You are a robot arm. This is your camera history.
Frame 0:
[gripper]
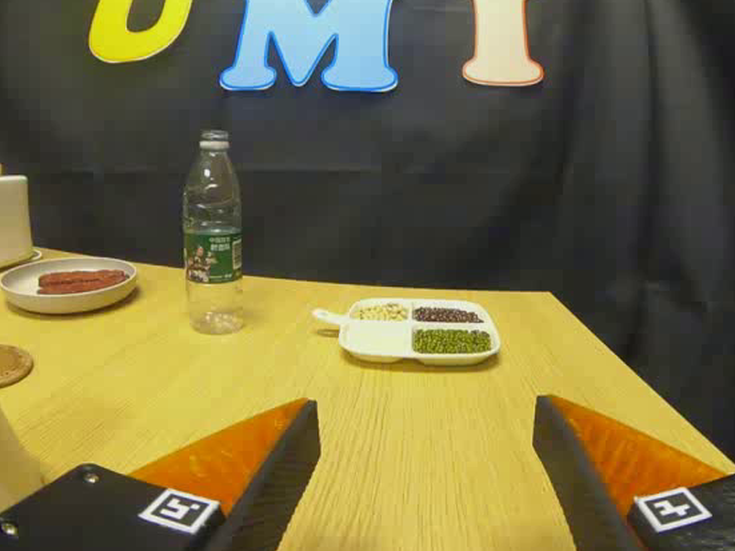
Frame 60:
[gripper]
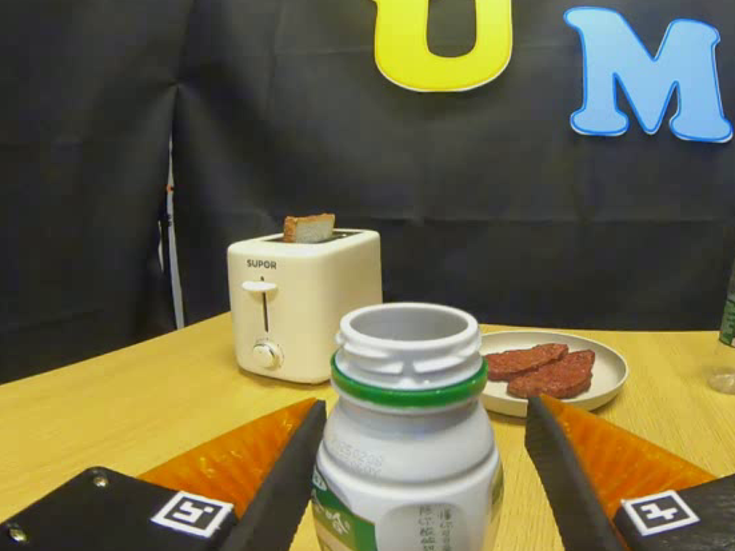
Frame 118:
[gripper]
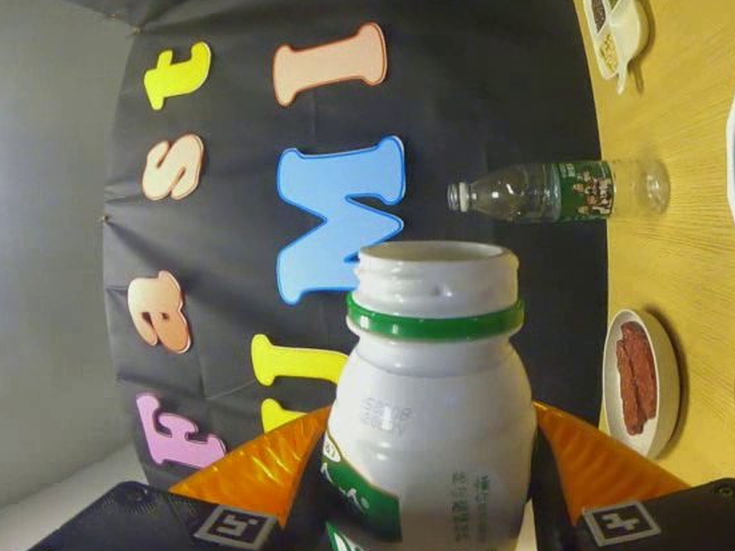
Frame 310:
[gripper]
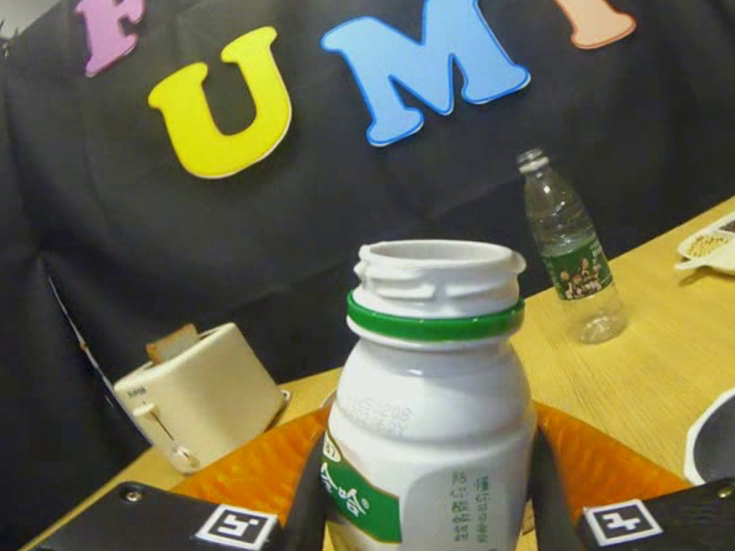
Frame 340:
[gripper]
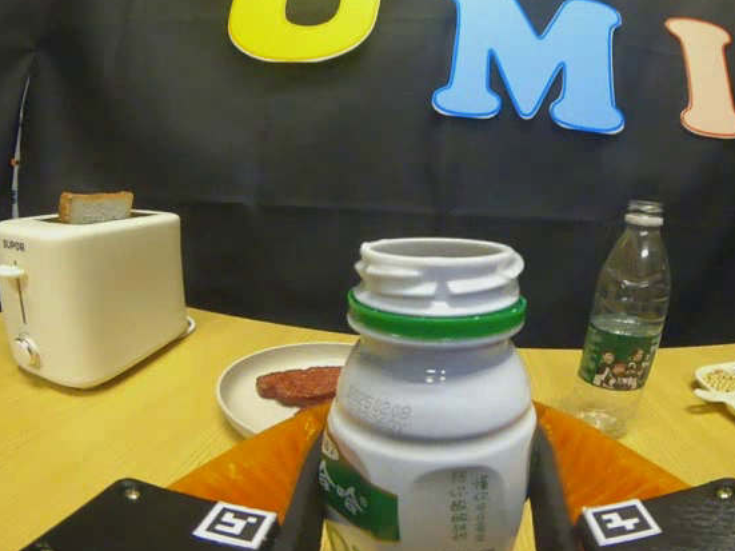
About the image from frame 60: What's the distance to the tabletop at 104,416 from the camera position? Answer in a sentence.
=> I'd estimate 314 millimeters.
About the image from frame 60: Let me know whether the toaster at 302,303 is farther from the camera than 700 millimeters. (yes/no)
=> No
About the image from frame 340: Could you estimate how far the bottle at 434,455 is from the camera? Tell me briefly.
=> Roughly 91 millimeters.
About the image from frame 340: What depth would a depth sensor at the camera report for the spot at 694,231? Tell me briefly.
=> 633 millimeters or so.
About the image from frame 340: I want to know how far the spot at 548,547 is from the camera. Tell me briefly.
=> Around 71 millimeters.
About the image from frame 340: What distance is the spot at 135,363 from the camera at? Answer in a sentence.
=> The depth is 372 millimeters.
